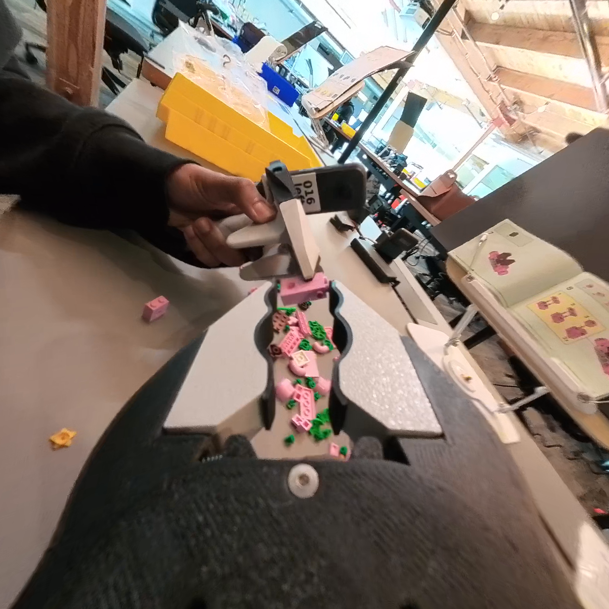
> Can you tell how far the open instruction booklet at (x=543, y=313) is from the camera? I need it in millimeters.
336 mm.
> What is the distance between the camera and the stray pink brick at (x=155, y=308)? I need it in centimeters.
20.7 cm.
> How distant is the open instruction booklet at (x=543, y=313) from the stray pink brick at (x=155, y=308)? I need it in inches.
17.9 in.
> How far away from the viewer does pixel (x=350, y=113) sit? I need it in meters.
4.285 m.
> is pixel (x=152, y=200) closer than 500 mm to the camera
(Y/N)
Y.
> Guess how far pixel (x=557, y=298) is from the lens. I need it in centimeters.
33.6 cm.
